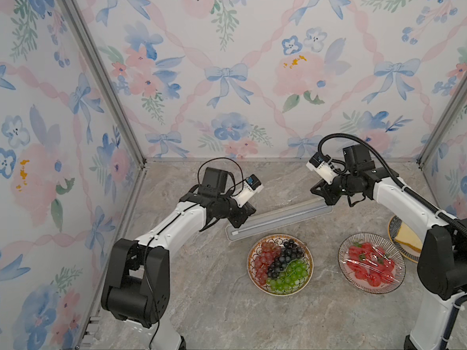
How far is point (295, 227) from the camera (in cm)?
103.4
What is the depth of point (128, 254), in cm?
47.9
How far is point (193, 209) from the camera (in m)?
0.637
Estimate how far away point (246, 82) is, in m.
1.006
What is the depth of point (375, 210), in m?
1.085
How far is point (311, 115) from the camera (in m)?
1.108
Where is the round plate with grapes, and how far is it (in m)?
(278, 262), 0.901 m
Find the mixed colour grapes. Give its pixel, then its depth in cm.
(276, 262), 90.2 cm
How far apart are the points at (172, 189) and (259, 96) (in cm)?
48.3
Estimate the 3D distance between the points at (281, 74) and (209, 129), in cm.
35.8
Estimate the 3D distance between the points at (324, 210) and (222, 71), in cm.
57.0
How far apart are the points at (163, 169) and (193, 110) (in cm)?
28.5
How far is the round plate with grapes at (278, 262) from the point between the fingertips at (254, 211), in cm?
16.9
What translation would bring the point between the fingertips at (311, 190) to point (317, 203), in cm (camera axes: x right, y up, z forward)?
2.4, -4.0, 3.7
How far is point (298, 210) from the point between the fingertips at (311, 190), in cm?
8.0
